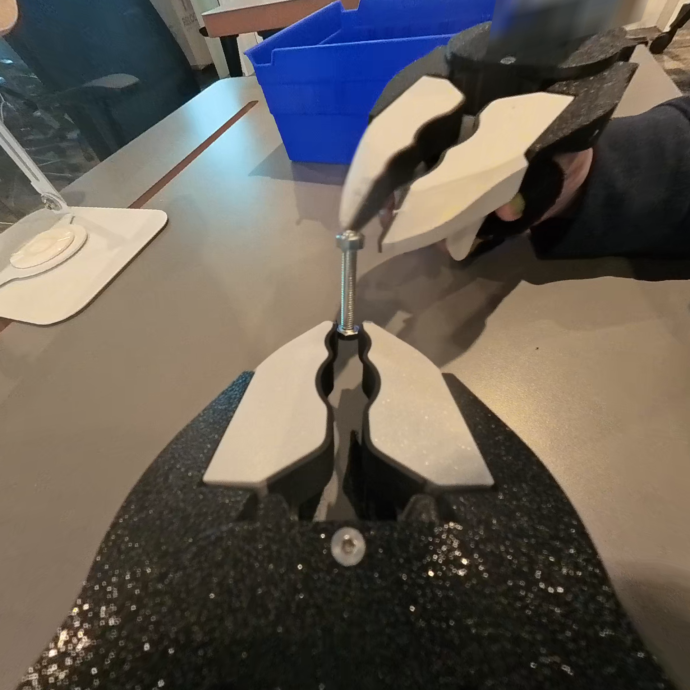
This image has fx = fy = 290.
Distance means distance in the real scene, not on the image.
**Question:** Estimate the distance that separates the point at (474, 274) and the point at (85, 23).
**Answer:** 126.8 cm

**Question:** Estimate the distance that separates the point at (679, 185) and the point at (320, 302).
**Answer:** 22.7 cm

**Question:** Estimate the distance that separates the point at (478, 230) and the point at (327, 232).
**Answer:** 16.2 cm

